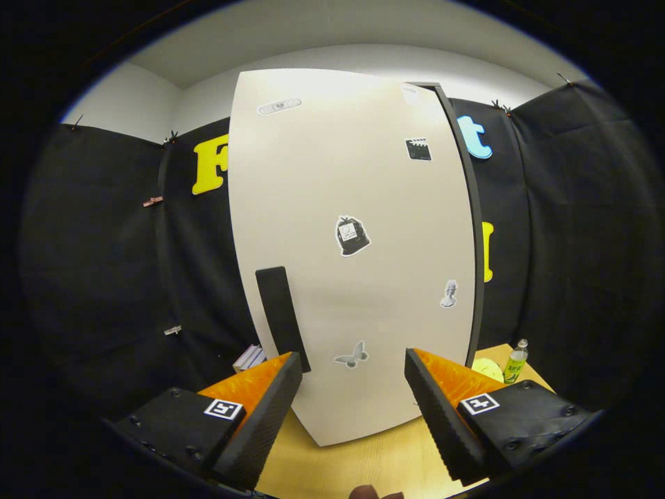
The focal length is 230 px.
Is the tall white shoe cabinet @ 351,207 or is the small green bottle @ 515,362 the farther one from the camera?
The small green bottle
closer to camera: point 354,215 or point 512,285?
Point 354,215
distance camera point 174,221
~85.5 cm
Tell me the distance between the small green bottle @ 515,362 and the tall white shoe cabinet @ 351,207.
~68.8 cm
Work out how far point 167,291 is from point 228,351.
~42.7 cm
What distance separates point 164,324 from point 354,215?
~105.6 cm
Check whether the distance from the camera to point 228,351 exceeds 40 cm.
Yes
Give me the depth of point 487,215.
~79.5 cm
